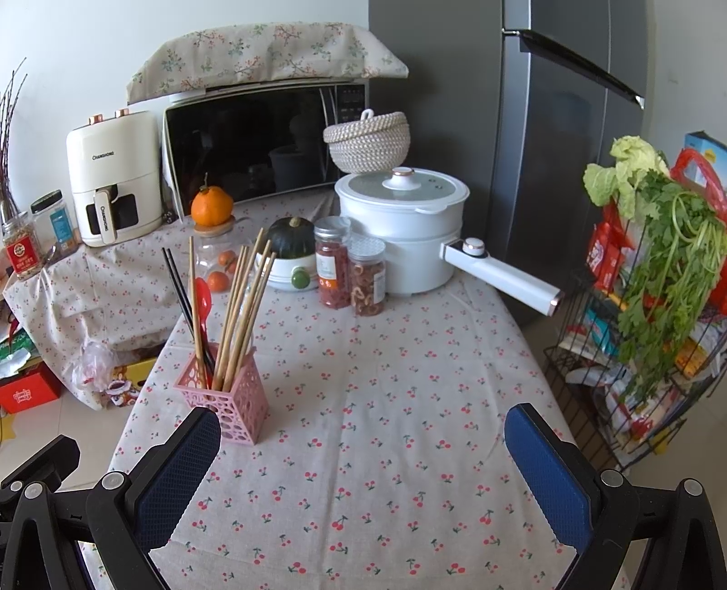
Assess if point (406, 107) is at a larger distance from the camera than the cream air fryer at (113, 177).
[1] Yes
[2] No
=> 1
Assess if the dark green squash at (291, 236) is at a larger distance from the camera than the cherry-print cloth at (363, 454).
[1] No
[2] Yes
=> 2
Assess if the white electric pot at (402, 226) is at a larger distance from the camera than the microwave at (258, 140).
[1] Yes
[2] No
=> 2
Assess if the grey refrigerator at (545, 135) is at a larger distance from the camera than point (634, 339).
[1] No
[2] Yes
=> 2
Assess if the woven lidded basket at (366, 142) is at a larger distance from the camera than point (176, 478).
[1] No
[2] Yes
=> 2
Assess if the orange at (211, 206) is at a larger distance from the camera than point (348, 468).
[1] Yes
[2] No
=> 1
